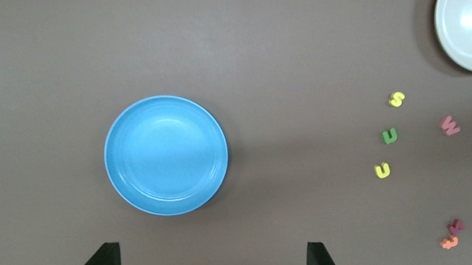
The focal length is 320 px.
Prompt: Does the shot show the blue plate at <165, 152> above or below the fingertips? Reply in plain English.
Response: In the shot, the blue plate at <165, 152> is above the fingertips.

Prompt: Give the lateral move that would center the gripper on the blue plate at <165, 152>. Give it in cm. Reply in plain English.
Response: Centering the tool tip on the blue plate at <165, 152> calls for a sideways translation of 10.5 centimeters left.

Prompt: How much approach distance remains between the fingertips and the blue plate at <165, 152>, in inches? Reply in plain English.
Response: Only counting the approach direction, the blue plate at <165, 152> is forward of the fingertip plane by 14.3 inches.

